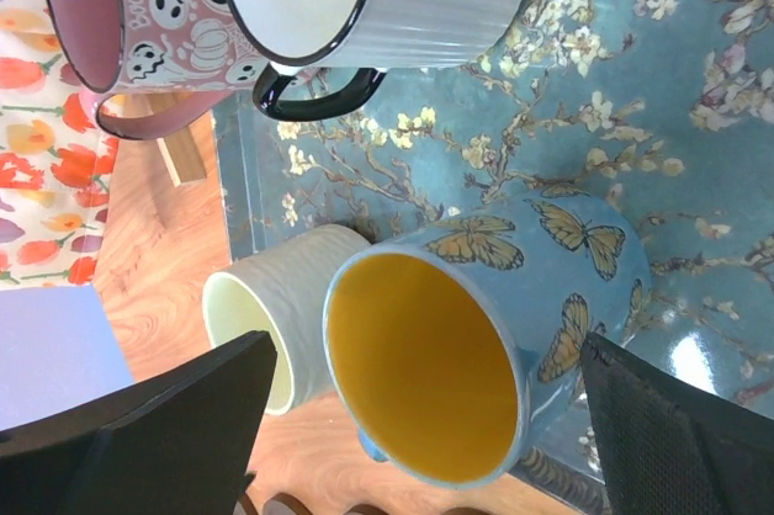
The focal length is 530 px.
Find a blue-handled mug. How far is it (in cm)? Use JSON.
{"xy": [441, 309], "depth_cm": 21.2}
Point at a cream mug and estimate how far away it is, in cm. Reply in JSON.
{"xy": [264, 296], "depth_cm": 27.6}
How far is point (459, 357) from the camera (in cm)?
21.1
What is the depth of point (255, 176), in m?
0.40
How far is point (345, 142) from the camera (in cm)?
32.5
